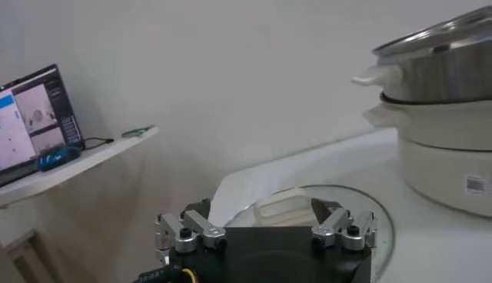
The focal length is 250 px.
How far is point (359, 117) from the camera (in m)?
0.680
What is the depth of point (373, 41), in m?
0.622
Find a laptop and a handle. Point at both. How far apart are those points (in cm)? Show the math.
Laptop: at (38, 123), depth ≈ 71.9 cm
Handle: at (383, 76), depth ≈ 31.6 cm
Gap in the image plane ≈ 77.4 cm
Depth gap = 71.9 − 31.6 = 40.3 cm
Straight-line distance = √(gap in the image plane² + depth gap²) = √(77.4² + 40.3²) = 87.3 cm
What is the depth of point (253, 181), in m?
0.640
